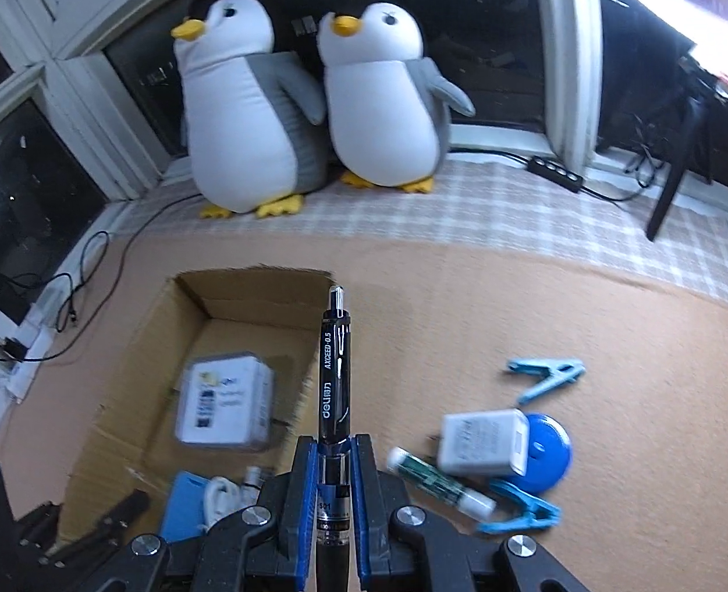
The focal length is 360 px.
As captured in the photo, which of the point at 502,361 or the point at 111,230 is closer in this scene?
the point at 502,361

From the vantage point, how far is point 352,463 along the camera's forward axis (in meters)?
0.097

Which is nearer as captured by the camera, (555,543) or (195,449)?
(555,543)

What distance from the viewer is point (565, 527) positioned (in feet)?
0.524

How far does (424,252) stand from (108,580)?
1.030ft

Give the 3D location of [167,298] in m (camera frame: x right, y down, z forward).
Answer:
(-0.170, -0.002, 0.282)

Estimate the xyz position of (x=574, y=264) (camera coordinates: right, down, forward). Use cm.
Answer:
(18.4, -3.4, 27.7)

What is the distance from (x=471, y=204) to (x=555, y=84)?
0.183 meters

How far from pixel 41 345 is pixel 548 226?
26.91 inches

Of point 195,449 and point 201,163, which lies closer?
point 195,449

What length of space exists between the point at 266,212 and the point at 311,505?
1.256 ft

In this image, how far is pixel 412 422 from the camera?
0.746 ft

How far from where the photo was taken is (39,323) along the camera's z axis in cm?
39.2

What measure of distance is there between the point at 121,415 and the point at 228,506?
0.408 feet

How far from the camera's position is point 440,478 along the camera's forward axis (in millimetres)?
187

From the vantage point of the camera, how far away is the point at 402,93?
0.977 feet

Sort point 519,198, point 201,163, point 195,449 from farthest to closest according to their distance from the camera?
point 201,163 → point 519,198 → point 195,449

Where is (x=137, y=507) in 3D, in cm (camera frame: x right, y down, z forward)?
(-17.2, 15.6, 19.8)

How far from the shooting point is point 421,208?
1.194 feet

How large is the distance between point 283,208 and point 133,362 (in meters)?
0.241

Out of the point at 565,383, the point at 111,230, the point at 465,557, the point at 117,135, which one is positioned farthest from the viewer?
the point at 111,230

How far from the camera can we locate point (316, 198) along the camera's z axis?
41.6 centimetres

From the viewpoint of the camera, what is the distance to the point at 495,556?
0.202 ft
